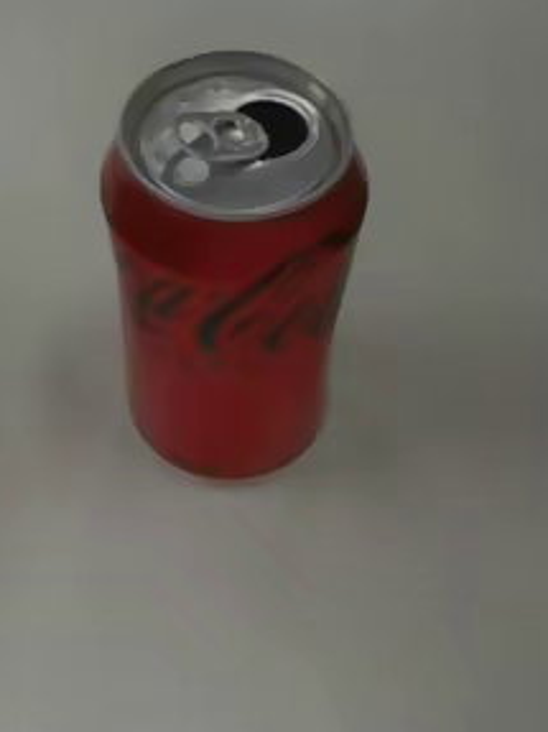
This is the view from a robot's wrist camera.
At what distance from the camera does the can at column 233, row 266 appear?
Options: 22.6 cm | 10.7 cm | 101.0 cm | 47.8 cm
22.6 cm
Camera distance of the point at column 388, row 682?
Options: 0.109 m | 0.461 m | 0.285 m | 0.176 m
0.285 m
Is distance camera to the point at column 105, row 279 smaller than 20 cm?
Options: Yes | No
No
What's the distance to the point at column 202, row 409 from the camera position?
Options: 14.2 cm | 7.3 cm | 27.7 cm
27.7 cm
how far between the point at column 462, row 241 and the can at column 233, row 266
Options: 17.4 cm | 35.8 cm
17.4 cm
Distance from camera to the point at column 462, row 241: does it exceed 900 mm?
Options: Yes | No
No
